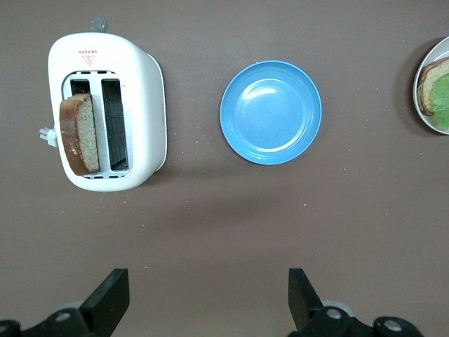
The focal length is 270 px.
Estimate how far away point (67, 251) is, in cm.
58.9
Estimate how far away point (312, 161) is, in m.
0.577
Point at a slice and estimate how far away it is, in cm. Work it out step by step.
Pixel: (78, 135)
Edge pixels: (74, 96), (83, 174)
Size in the image = √((83 - 74)² + (174 - 96)²) = 79 px
Physical size ≈ 10.1 cm
Depth = focal length × physical size / size in the image = 270 × 10.1 / 79 = 34.5 cm
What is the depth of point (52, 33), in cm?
49.5
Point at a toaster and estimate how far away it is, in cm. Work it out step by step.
Pixel: (102, 64)
Edge pixels: (103, 33), (103, 191)
Size in the image = 191 - 33 = 158 px
Physical size ≈ 21.8 cm
Depth = focal length × physical size / size in the image = 270 × 21.8 / 158 = 37.3 cm
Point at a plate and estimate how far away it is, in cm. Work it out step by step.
Pixel: (270, 109)
Edge pixels: (270, 60), (270, 164)
Size in the image = 164 - 60 = 104 px
Physical size ≈ 19.8 cm
Depth = focal length × physical size / size in the image = 270 × 19.8 / 104 = 51.4 cm
